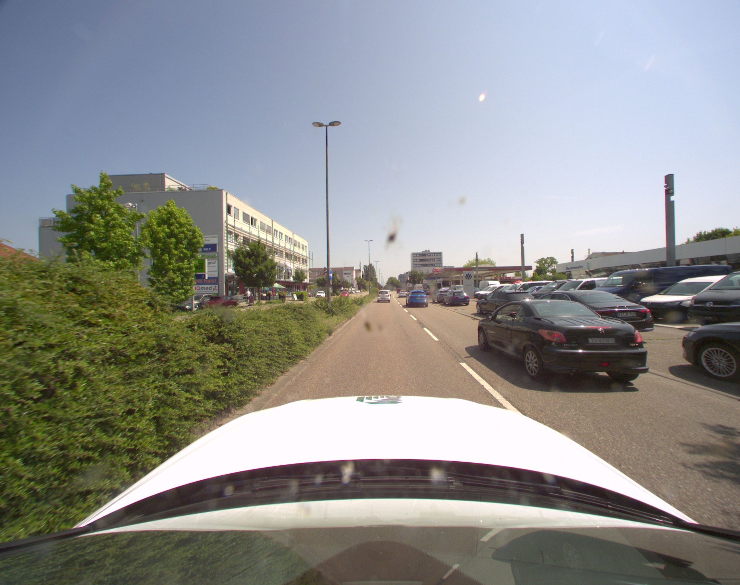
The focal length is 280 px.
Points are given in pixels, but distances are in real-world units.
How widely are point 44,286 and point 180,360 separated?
111 cm

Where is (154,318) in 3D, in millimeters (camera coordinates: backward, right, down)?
(-2676, -2130, 269)

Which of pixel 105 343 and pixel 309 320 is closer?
pixel 105 343

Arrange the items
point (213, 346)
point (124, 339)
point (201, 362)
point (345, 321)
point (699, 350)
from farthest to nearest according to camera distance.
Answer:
point (345, 321) → point (699, 350) → point (213, 346) → point (201, 362) → point (124, 339)

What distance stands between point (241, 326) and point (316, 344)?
373 cm

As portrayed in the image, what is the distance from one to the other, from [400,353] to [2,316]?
619cm

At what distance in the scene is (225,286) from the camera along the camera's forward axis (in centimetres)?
3479

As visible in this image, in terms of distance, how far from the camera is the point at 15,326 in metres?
1.52

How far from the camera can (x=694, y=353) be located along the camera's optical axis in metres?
5.08

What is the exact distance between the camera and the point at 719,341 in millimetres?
4743

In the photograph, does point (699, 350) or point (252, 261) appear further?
point (252, 261)

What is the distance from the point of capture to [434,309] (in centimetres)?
2349

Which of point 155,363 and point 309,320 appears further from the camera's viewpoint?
point 309,320

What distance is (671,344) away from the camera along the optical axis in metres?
3.92

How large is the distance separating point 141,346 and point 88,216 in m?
17.2

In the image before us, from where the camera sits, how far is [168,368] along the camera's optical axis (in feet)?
8.13

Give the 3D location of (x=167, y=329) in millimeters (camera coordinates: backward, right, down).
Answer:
(-2529, -1895, 351)

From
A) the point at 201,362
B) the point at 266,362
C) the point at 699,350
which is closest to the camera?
the point at 201,362

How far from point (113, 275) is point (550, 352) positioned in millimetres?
5547

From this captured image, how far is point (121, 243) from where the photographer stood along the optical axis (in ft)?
46.3

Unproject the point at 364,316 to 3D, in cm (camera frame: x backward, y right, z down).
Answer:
(-1724, -67, 155)

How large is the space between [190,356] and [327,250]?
1200 centimetres

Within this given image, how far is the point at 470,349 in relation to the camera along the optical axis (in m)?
7.39
